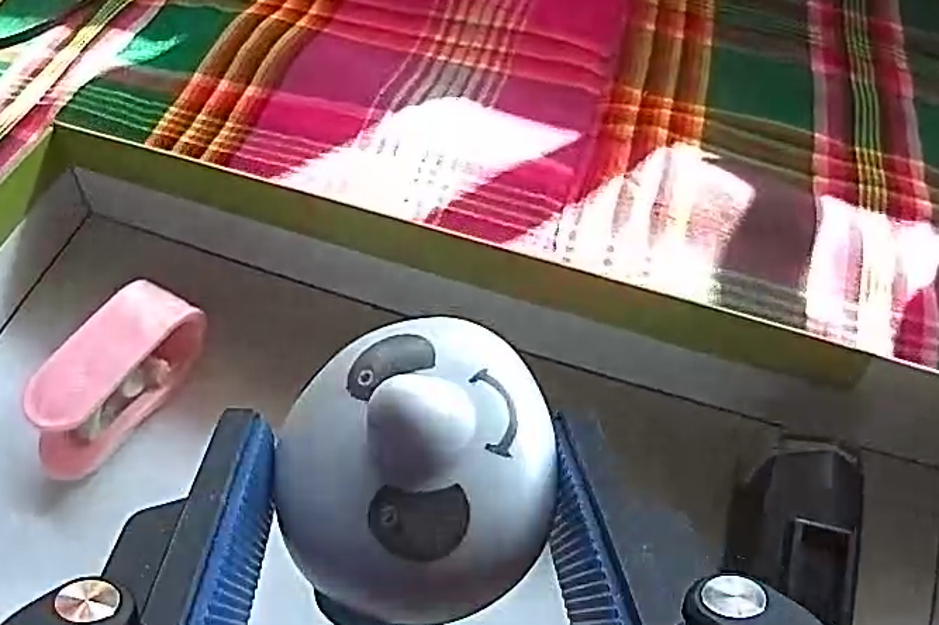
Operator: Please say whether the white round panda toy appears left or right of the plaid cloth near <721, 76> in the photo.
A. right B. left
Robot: B
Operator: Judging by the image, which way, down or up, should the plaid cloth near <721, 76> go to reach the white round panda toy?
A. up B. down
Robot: B
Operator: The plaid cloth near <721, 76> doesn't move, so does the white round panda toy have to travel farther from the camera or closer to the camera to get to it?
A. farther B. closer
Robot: A
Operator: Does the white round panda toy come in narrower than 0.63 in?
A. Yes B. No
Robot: B
